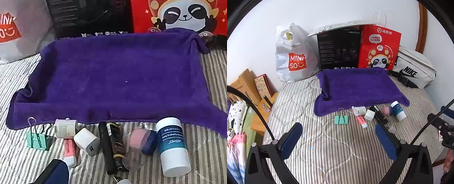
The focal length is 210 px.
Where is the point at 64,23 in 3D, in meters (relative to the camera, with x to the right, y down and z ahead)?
(-0.132, -0.174, 0.513)

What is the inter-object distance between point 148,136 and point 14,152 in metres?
0.23

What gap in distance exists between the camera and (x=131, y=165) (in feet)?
0.91

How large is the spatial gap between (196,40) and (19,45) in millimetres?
428

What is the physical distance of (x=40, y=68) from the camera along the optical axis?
439 mm

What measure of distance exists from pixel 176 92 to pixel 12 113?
30.4 centimetres

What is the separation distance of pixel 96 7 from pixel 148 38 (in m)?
0.14

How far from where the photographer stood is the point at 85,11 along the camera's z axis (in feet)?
1.58

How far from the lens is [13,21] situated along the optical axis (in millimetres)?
436

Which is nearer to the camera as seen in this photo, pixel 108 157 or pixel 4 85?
pixel 108 157

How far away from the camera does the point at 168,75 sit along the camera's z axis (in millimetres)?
383

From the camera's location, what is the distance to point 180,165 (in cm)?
23.0

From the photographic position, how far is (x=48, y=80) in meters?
0.44

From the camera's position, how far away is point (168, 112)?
0.30m

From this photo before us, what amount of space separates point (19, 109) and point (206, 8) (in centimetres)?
42.0

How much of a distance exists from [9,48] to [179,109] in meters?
0.45

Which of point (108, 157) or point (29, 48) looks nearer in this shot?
point (108, 157)

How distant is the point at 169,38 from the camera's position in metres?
0.43

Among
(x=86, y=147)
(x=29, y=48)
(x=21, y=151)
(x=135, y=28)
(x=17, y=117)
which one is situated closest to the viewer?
(x=86, y=147)

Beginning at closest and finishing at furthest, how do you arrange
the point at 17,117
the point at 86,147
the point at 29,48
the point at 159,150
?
the point at 159,150, the point at 86,147, the point at 17,117, the point at 29,48

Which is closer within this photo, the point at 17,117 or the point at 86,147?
the point at 86,147

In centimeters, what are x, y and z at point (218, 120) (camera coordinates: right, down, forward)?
(14.6, 4.0, 27.1)

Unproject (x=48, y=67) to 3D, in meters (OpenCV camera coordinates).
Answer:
(-0.147, -0.056, 0.458)
